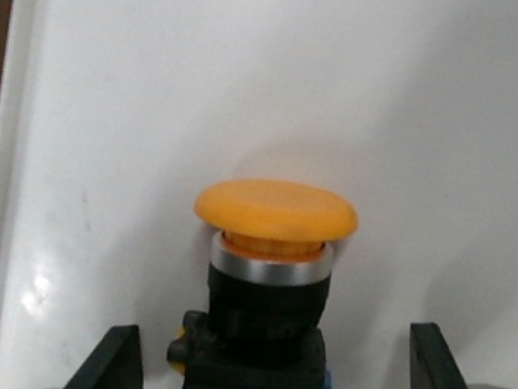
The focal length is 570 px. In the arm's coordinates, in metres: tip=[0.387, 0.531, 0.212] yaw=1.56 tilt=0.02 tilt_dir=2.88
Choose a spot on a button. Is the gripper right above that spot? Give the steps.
Button: pixel (269, 295)
Going straight down, the gripper lands at: (274, 342)
Offset right in the image ≈ 0.001 m
Offset up in the image ≈ 0.028 m
Image right, in the arm's axes = (cos(yaw), sin(yaw)) = (cos(1.56), sin(1.56)) = (0.011, 1.000)
Image up, in the arm's axes = (-sin(yaw), cos(yaw)) = (-1.000, 0.011)
Move = offset right × image right + offset up × image up = 0.001 × (0.011, 1.000) + 0.028 × (-1.000, 0.011) = (-0.028, 0.001) m
Goal = tip + move = (0.387, 0.531) + (-0.028, 0.001) = (0.359, 0.532) m
Distance to move = √((-0.028)² + 0.001²) = 0.028 m
Lined up (within 0.02 m)? 0.028 ≥ 0.02, so no
